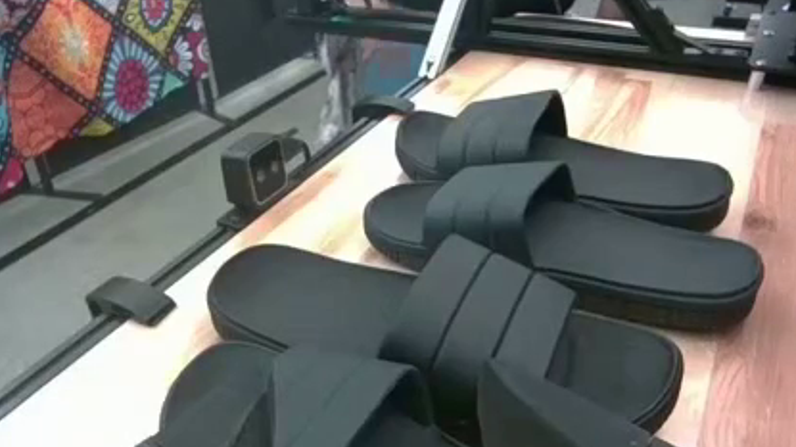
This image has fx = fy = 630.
[request] How far to the side of the end effector does the black slide at [653, 273] lie?
[reply] Right by 0.179 m.
[request] Relative to my fingertips, how far to the side is the strap at [486, 137]?
[reply] Right by 0.109 m.
[request] Moving forward 0.1 m along where it's aimed, does the hand stay short of the black slide at [653, 273]? Write 1 for yes and 0 for no.
[reply] 1
[request] What's the distance from my viewpoint to the strap at [486, 137]?
[reply] 0.458 m.
